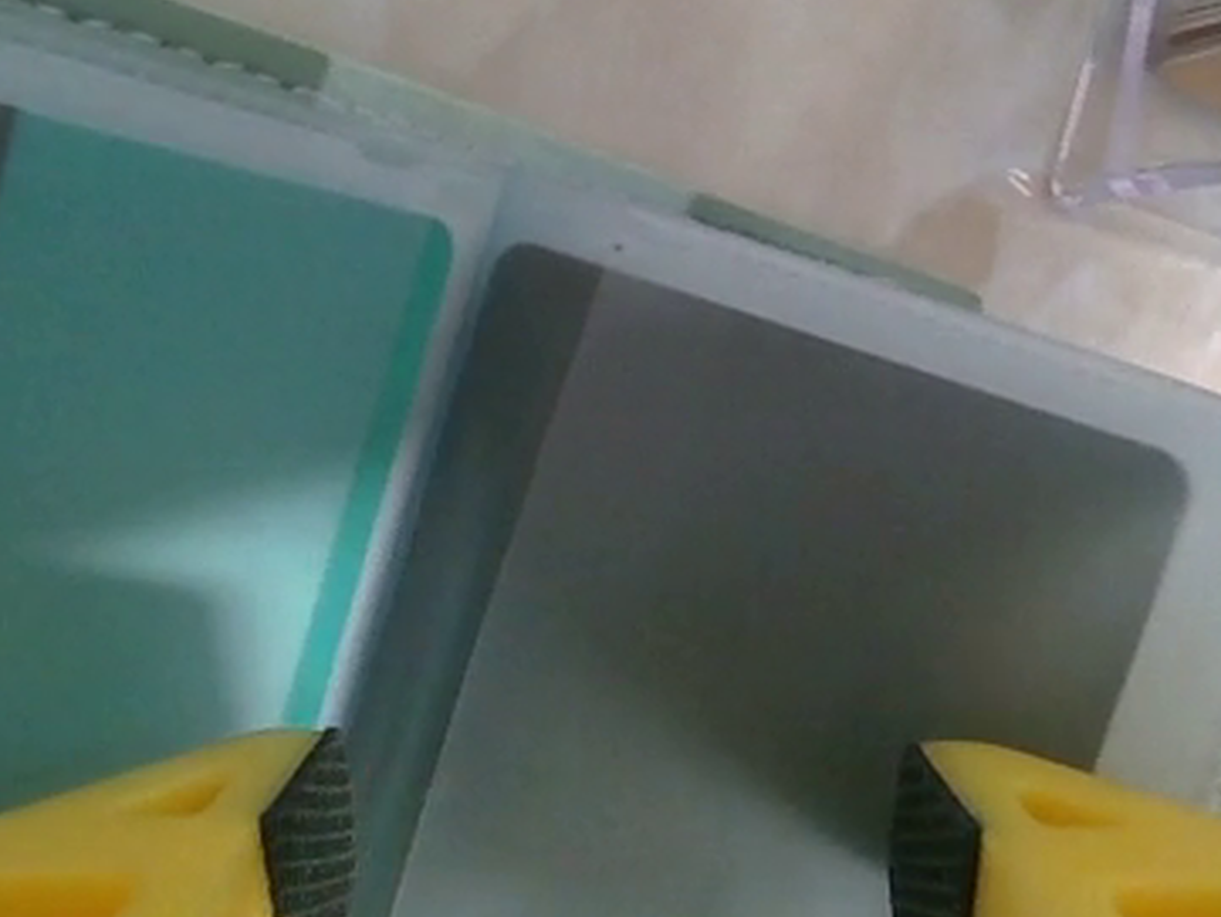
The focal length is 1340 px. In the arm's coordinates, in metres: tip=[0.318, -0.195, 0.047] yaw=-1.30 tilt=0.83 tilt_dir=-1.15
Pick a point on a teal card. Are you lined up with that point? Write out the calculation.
Teal card: pixel (62, 407)
Going straight down, the gripper lands at: (533, 742)
Gap right in the image ≈ -0.025 m
Gap up in the image ≈ 0.031 m
Image right, in the arm's axes = (cos(yaw), sin(yaw)) = (cos(-1.30), sin(-1.30)) = (0.267, -0.964)
Image up, in the arm's axes = (-sin(yaw), cos(yaw)) = (0.964, 0.267)
Move = gap right × image right + gap up × image up = -0.025 × (0.267, -0.964) + 0.031 × (0.964, 0.267) = (0.023, 0.032) m
New position = tip + move = (0.318, -0.195) + (0.023, 0.032) = (0.341, -0.163) m
Distance to move = √(0.023² + 0.032²) = 0.039 m
Lined up (within 0.02 m)? 0.039 ≥ 0.02, so no
